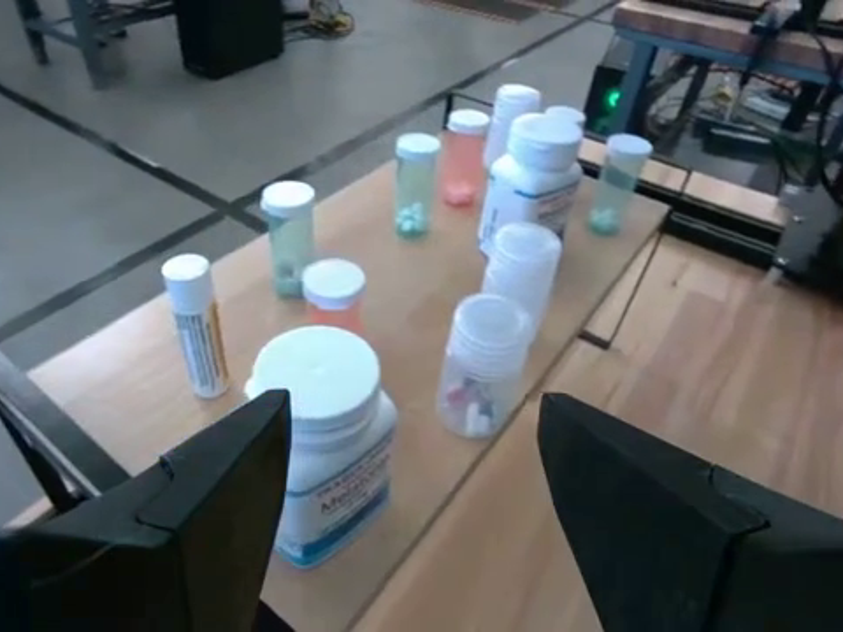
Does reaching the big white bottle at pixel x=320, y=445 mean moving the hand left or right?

left

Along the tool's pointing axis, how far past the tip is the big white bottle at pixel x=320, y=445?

~50 millimetres

